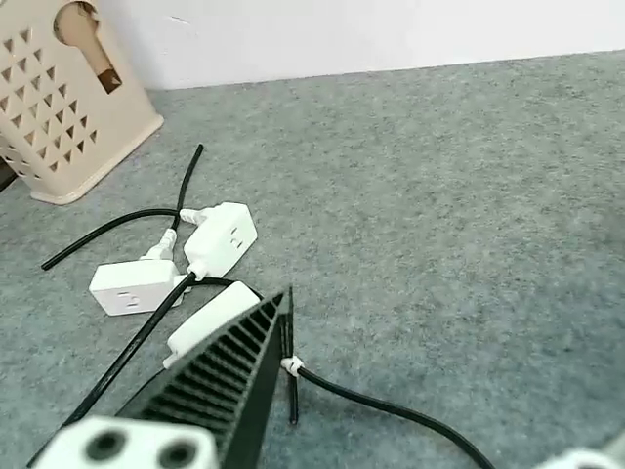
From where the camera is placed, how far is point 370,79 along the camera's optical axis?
42.6 centimetres

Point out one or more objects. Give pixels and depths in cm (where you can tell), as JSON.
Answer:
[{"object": "flat outlet", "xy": [128, 285], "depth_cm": 25.7}, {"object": "tan basket", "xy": [59, 88], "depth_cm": 36.3}, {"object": "black cord", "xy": [391, 410]}]

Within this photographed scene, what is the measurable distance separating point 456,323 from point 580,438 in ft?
0.222

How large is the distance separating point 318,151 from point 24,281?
0.242 m

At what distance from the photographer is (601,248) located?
231mm

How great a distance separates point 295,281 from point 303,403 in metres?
0.076

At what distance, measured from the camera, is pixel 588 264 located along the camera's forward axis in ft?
0.742

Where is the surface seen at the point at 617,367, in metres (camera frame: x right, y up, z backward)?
(0.130, -0.057, -0.188)

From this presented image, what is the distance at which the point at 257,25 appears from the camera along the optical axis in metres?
0.440

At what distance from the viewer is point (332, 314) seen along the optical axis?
0.242 meters

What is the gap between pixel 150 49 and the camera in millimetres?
494

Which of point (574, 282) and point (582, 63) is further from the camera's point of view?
point (582, 63)

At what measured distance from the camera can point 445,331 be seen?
0.218 metres

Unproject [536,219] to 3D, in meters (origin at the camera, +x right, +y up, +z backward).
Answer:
(0.129, 0.009, -0.254)

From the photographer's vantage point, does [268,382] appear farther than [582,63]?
No

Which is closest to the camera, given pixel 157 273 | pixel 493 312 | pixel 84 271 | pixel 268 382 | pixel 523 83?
pixel 268 382

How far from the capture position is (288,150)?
0.371 meters

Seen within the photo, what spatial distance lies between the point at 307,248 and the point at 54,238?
0.217 m
